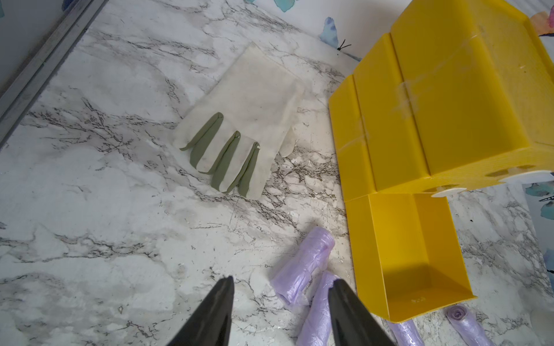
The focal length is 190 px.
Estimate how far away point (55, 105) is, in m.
0.241
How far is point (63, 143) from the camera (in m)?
0.234
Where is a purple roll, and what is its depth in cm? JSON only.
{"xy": [289, 281], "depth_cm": 24.6}
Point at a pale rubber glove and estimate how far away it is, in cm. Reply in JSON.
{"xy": [235, 127], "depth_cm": 30.6}
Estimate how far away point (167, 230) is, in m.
0.245
